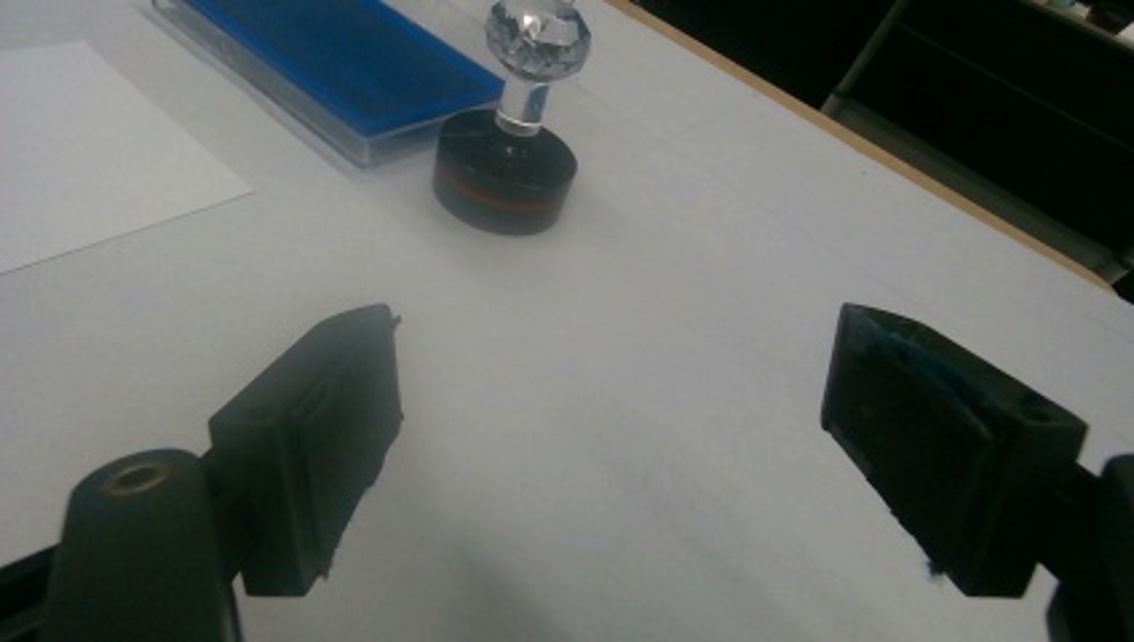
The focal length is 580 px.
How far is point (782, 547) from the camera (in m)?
0.16
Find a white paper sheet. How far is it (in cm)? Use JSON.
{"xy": [108, 169], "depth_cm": 18.0}
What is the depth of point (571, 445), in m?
0.16
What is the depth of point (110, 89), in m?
0.21
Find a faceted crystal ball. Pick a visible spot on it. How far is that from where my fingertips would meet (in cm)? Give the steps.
Where the fingertips would meet: at (611, 354), depth ~ 11.2 cm
Faceted crystal ball: at (536, 30), depth ~ 18.1 cm
Forward = object depth - fingertip depth = 18.1 - 11.2 = 6.9 cm
Right of the fingertips ~ -1.8 cm
Down from the fingertips ~ -9.7 cm
Straight-line distance = sqrt(forward**2 + right**2 + down**2) = sqrt(6.9**2 + (-1.8)**2 + (-9.7)**2) = 12.0 cm
